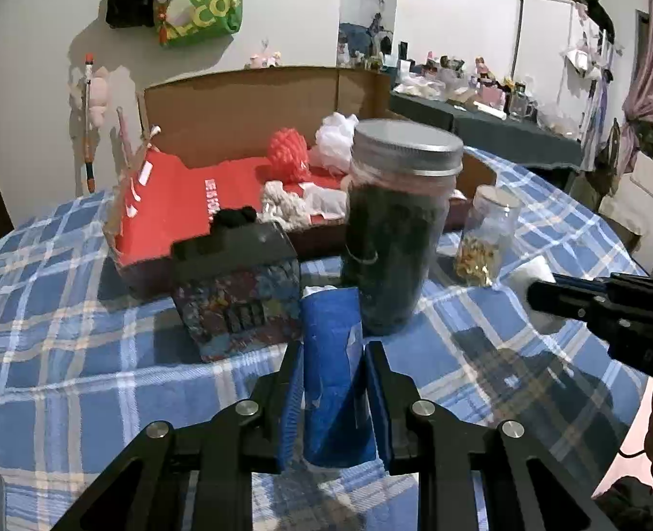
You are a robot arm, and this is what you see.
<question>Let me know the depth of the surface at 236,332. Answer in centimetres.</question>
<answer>I'd say 16 cm.</answer>
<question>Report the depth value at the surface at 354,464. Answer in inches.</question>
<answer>Maybe 4 in.</answer>
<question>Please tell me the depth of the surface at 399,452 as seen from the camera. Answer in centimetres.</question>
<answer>The surface at 399,452 sits about 6 cm away.</answer>
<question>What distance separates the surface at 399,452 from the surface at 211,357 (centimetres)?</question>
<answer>Close to 14 cm.</answer>
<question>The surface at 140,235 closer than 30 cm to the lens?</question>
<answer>Yes.</answer>
